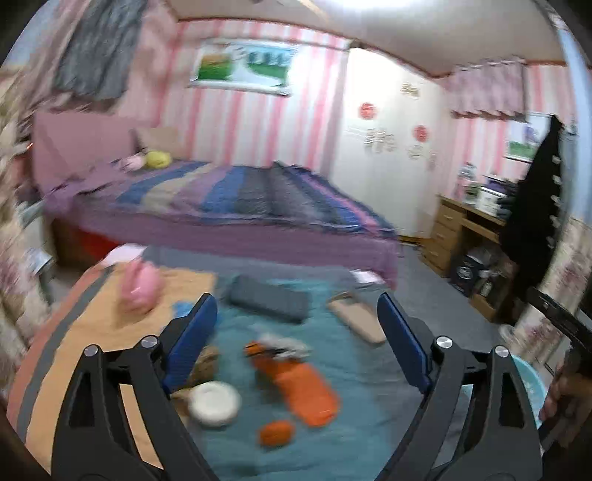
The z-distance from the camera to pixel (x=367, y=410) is 23 cm.
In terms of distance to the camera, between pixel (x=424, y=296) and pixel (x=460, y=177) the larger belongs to pixel (x=460, y=177).
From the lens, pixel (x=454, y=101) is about 209 cm away.
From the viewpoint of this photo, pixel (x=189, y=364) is 8 cm away.
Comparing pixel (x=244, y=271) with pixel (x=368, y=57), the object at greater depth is pixel (x=368, y=57).
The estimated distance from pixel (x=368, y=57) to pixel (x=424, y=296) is 250 cm.
